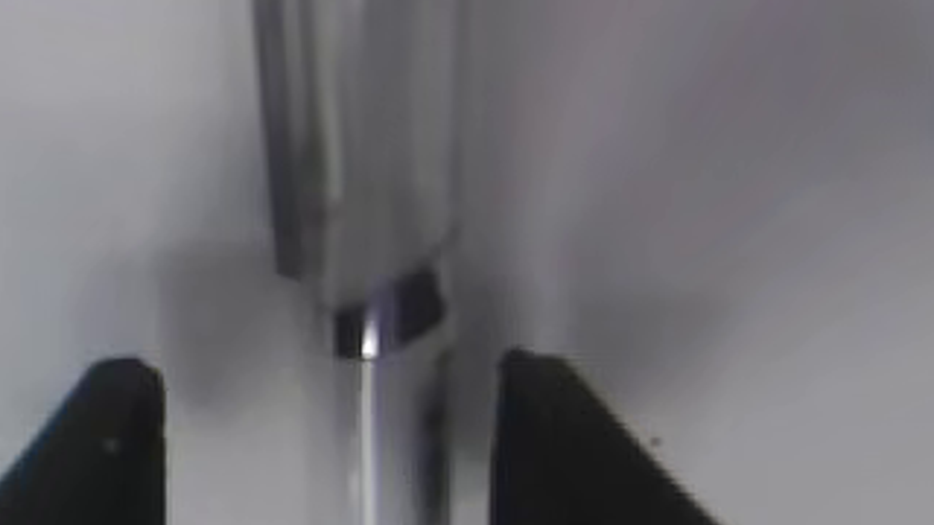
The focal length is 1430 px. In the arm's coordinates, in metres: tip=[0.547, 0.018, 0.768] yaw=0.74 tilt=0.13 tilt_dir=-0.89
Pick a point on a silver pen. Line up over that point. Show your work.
Silver pen: at (375, 167)
Where the gripper would land: (328, 465)
Gap right in the image ~ 0.003 m
Gap up in the image ~ 0.031 m
Image right, in the arm's axes = (cos(yaw), sin(yaw)) = (cos(0.74), sin(0.74)) = (0.738, 0.674)
Image up, in the arm's axes = (-sin(yaw), cos(yaw)) = (-0.674, 0.738)
Move = gap right * image right + gap up * image up = 0.003 * (0.738, 0.674) + 0.031 * (-0.674, 0.738) = (-0.019, 0.025) m
Goal = tip + move = (0.547, 0.018) + (-0.019, 0.025) = (0.528, 0.043) m
Distance to move = sqrt((-0.019)**2 + 0.025**2) = 0.031 m
Lined up to begin with (within 0.02 m)? 0.031 >= 0.02, so no
